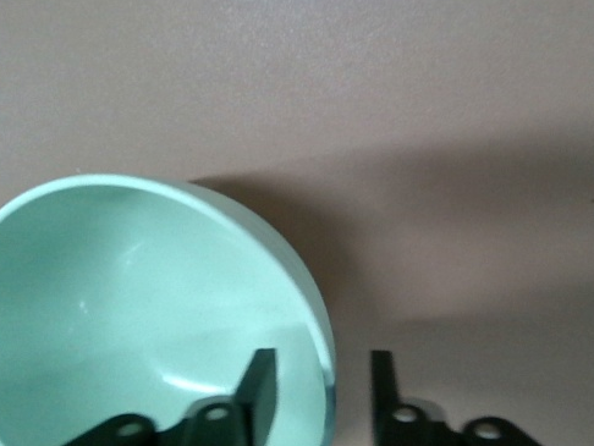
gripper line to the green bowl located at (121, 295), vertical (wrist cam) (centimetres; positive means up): 1.9
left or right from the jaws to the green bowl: left
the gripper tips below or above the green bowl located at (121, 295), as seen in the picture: below
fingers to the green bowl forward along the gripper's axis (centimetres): 3.4
